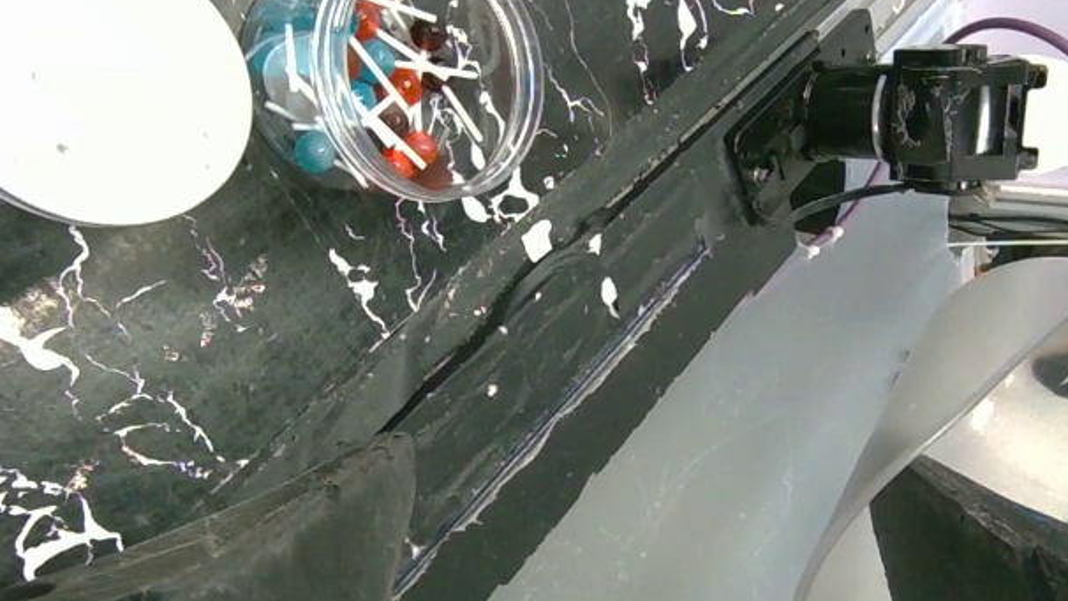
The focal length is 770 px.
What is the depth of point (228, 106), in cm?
24.7
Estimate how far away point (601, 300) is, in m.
0.425
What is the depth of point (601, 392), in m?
0.433
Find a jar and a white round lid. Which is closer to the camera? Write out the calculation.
Jar: at (390, 39), depth ≈ 27.5 cm
White round lid: at (83, 87), depth ≈ 21.7 cm
Comparison: 21.7 < 27.5
Closer to the camera: white round lid
